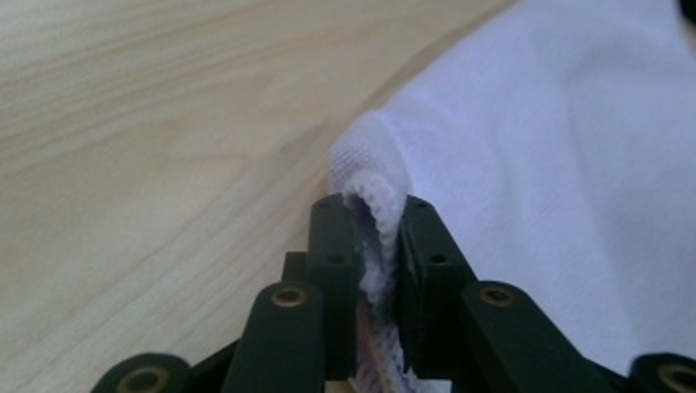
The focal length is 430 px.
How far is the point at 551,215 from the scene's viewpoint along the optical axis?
0.582ft

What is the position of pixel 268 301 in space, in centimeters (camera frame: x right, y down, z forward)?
(-1.3, 1.7, 6.9)

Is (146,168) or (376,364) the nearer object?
(376,364)

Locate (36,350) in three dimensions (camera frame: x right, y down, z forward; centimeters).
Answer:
(-6.7, 3.3, 8.8)

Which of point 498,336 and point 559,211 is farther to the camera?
point 559,211

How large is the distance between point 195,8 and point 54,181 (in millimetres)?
84

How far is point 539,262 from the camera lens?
165mm

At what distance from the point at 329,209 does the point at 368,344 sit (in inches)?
1.24

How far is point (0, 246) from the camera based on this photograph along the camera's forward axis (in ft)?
0.31

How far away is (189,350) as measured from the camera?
3.94 inches

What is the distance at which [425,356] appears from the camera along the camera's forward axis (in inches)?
3.13

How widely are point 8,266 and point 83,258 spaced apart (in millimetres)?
15

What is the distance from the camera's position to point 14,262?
0.307 feet

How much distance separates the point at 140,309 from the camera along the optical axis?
0.10 m

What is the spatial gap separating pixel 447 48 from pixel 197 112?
13.0 cm

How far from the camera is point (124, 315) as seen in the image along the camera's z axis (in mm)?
98

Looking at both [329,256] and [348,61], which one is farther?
[348,61]
